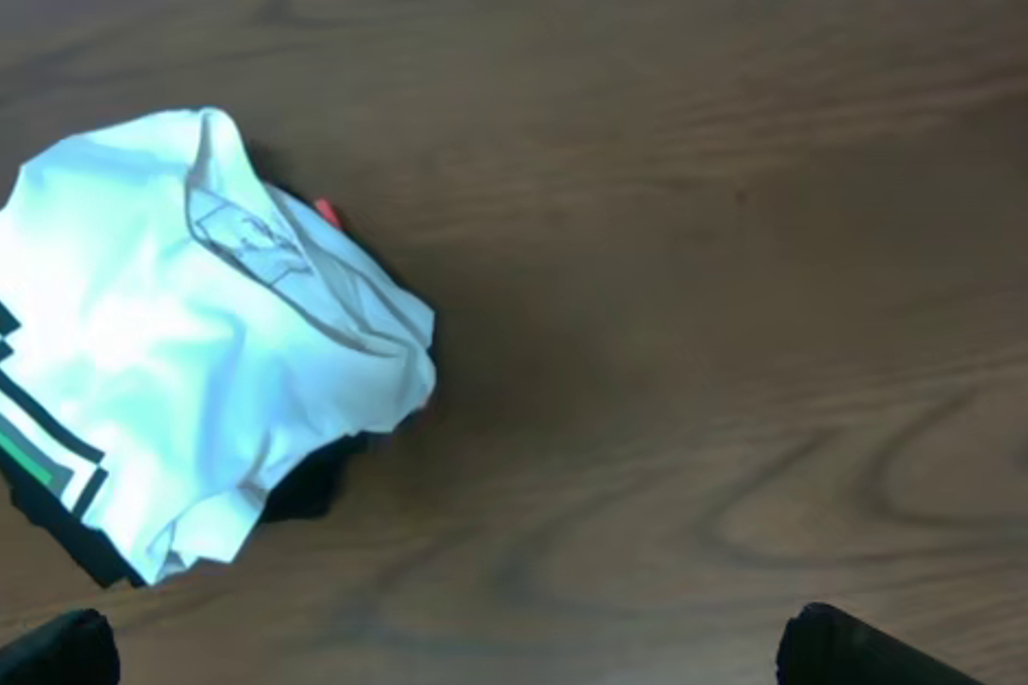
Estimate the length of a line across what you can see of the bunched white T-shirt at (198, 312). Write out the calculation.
Physical size ~ 21.6 cm
Opposite edges: (15, 507), (304, 201)
Size in pixels = sqrt((304 - 15)**2 + (507 - 201)**2) = 421 px
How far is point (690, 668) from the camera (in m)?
0.375
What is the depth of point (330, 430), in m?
0.330
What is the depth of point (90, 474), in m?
0.293
